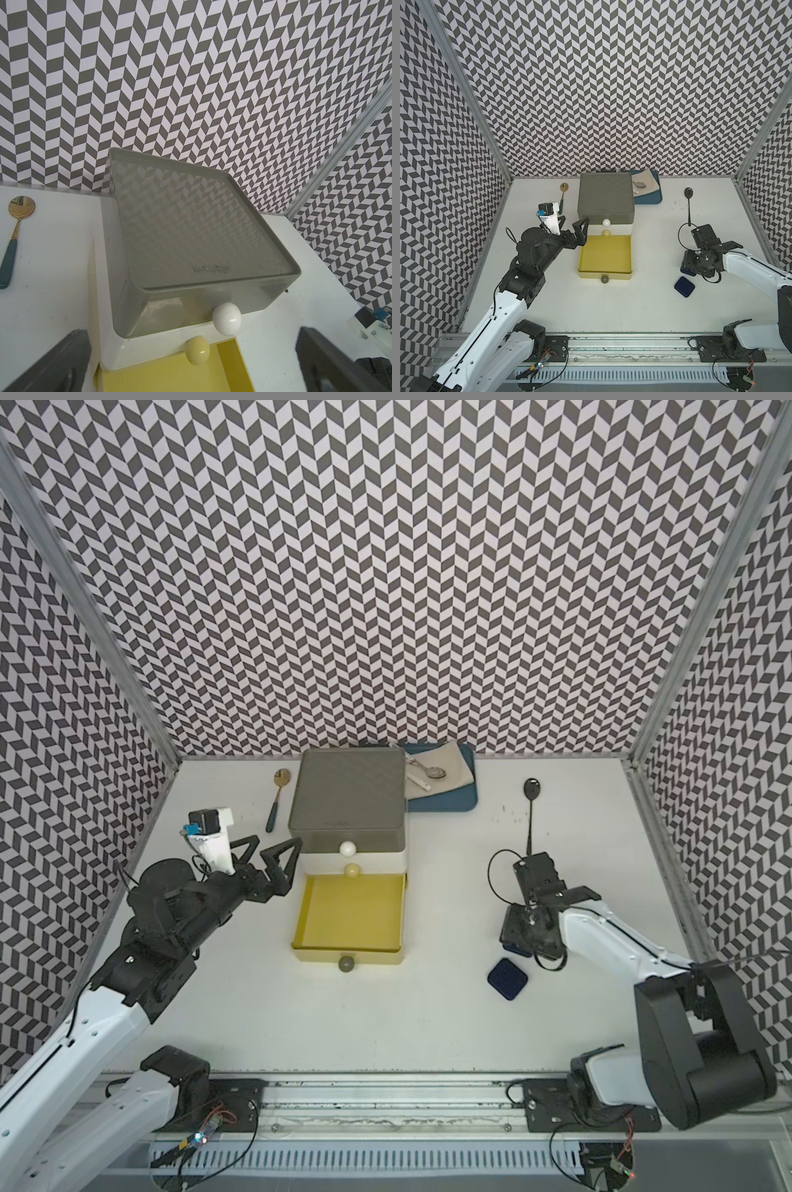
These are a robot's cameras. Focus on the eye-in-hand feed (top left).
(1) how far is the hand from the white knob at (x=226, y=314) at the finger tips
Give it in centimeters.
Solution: 13.1 cm
